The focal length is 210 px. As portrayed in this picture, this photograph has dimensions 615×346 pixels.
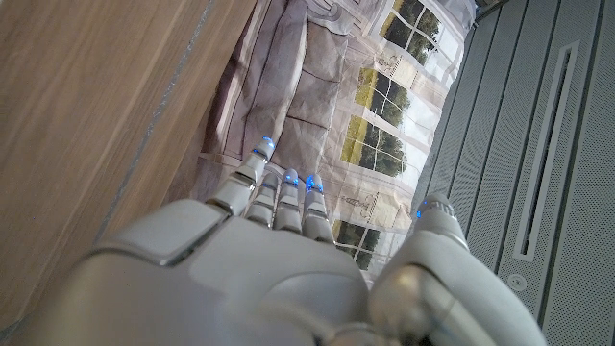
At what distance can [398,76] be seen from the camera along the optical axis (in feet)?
2.816

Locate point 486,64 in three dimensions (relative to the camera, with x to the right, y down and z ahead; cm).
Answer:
(142.5, -86.7, 173.1)

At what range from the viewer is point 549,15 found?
56.71 inches

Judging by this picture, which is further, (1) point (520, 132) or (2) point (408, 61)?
(1) point (520, 132)

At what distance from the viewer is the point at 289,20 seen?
728 mm

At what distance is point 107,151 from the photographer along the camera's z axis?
285 millimetres

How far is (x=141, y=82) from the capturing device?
29.5cm

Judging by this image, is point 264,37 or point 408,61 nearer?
point 264,37

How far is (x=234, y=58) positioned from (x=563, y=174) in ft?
5.172

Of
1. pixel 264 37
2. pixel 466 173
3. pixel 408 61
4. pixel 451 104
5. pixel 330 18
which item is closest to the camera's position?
pixel 264 37

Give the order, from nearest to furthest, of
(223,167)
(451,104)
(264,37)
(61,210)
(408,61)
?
(61,210), (223,167), (264,37), (408,61), (451,104)

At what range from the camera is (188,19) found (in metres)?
0.345

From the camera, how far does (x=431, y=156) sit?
1.880 meters

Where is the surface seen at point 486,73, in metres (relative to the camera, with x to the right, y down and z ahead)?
(1.398, -0.786, 1.698)

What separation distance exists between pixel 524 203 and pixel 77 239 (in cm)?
171.5

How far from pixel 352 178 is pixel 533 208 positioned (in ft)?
3.605

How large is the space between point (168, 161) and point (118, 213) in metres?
0.162

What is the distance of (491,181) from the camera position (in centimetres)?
135.3

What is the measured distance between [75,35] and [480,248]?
1.679 meters

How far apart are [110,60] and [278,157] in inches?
19.96

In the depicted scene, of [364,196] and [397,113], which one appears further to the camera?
[397,113]

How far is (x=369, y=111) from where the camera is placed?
754mm

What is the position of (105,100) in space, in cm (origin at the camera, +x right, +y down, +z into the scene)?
(-23.6, -8.5, 24.4)
